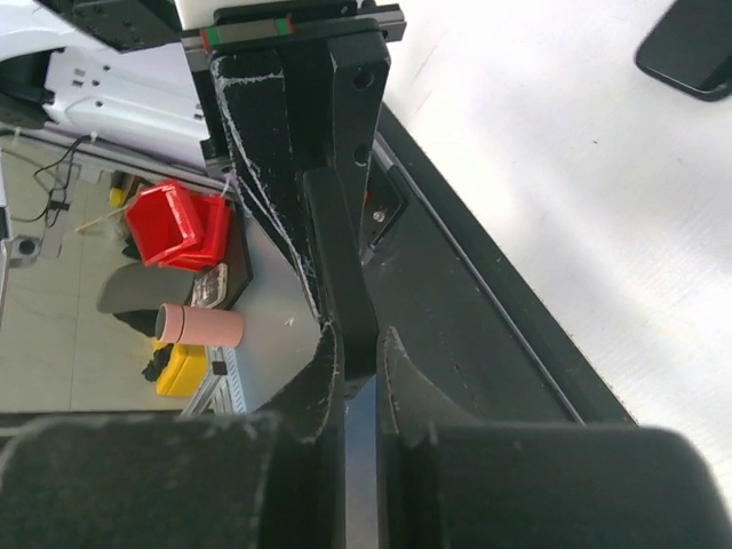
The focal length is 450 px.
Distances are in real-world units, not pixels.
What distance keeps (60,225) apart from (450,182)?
694mm

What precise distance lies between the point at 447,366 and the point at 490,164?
19.4 cm

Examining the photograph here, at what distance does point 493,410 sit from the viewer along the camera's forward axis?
1.207ft

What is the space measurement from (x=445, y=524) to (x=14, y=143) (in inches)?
32.83

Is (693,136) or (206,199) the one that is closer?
(693,136)

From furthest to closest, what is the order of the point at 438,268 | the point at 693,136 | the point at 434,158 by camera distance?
the point at 434,158 → the point at 438,268 → the point at 693,136

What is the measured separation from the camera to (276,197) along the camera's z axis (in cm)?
17.9

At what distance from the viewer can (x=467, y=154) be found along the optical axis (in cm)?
44.5

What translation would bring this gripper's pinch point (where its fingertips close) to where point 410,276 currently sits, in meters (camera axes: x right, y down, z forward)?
(0.046, -0.022, 0.323)

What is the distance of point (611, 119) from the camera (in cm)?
33.4

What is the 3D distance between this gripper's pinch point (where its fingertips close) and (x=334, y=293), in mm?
24

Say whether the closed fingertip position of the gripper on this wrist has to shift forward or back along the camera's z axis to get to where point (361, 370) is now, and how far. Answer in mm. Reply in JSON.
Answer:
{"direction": "back", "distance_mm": 22}

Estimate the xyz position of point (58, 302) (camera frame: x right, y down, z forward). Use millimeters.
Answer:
(-1849, 132, 2649)

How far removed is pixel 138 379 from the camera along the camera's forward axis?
2.599 m

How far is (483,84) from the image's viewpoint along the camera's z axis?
0.443 meters

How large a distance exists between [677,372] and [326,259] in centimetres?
25.6

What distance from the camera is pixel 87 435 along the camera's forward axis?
0.109 ft

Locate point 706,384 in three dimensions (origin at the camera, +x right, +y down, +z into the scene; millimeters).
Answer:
(202, 62, 263)

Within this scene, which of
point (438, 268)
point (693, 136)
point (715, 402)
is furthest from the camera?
point (438, 268)

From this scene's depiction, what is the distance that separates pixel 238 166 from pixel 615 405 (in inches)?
11.11

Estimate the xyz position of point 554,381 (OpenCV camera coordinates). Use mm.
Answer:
(141, 76, 336)

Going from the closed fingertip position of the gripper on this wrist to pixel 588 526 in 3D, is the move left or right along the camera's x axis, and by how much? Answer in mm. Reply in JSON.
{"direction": "right", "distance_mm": 16}

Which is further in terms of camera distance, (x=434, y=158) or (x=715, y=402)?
(x=434, y=158)

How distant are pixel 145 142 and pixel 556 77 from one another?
0.642 meters

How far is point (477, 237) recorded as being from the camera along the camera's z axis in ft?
1.366

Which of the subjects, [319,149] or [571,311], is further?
[571,311]

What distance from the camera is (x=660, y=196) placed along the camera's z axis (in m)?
0.299
